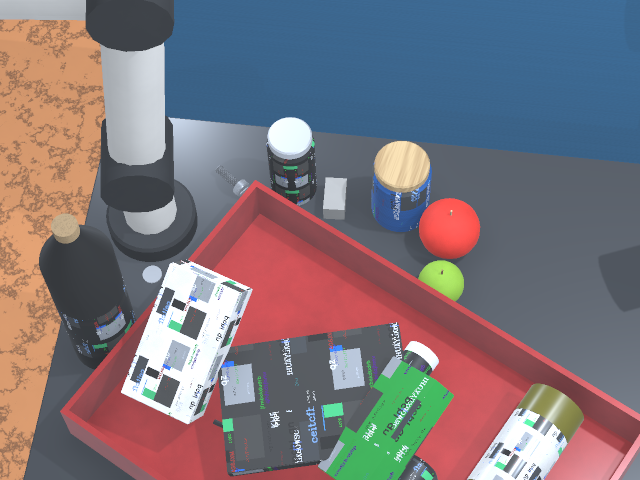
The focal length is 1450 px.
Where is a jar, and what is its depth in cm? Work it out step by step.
Location: (292, 160)
Edge pixels: (268, 162), (314, 160)
Size in the image = sqrt((314 - 268)^2 + (162 - 160)^2) = 46 px
Physical size ≈ 6.2 cm
Distance = focal length * physical size / size in the image = 1450 * 6.2 / 46 = 195.4 cm
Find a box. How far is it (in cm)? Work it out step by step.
Location: (186, 340)
Edge pixels: (158, 410), (212, 272)
Size in the image = sqrt((212 - 158)^2 + (410 - 272)^2) = 148 px
Physical size ≈ 18.1 cm
Distance = focal length * physical size / size in the image = 1450 * 18.1 / 148 = 177.3 cm
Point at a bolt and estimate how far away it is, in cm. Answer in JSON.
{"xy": [233, 181], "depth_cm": 199.5}
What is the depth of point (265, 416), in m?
1.78
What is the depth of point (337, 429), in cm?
176.1
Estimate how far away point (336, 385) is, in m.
1.78
